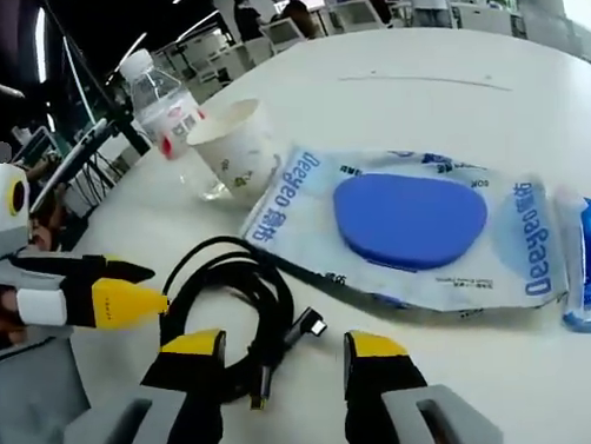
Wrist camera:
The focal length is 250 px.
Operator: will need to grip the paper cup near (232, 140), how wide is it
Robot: 5.8 cm
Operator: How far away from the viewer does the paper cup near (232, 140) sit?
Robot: 16.7 cm
